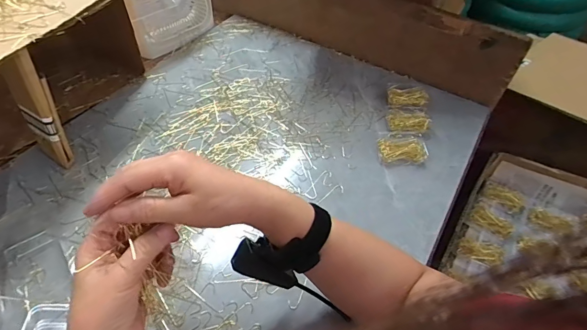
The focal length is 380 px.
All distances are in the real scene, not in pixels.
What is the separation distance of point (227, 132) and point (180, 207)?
1.161ft

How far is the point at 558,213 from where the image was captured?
0.729 m

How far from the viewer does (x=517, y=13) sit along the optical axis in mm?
1557

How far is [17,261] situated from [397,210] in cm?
51.0

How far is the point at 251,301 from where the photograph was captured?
1.493 ft

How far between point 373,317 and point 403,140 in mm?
318

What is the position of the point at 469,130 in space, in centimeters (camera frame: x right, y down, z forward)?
(32.9, -6.4, 70.3)

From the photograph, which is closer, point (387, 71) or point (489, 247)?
point (489, 247)

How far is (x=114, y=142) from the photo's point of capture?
61.5 cm

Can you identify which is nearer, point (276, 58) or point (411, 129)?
point (411, 129)

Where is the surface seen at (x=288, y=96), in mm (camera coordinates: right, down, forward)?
(-9, -132, 723)

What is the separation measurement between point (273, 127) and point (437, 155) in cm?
28.4

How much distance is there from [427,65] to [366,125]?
0.209m

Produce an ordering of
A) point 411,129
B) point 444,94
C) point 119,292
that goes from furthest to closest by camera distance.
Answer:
point 444,94, point 411,129, point 119,292

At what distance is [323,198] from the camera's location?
56.7 centimetres

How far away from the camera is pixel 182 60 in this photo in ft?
2.570

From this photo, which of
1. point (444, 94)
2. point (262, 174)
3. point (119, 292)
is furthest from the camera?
point (444, 94)

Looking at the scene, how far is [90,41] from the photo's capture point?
772mm

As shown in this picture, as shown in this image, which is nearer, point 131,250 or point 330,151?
point 131,250

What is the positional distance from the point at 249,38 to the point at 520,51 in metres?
0.543

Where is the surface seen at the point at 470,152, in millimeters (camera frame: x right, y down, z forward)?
(306, -22, 650)

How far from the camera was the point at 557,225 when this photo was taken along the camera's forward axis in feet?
2.310

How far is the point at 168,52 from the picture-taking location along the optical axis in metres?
0.799
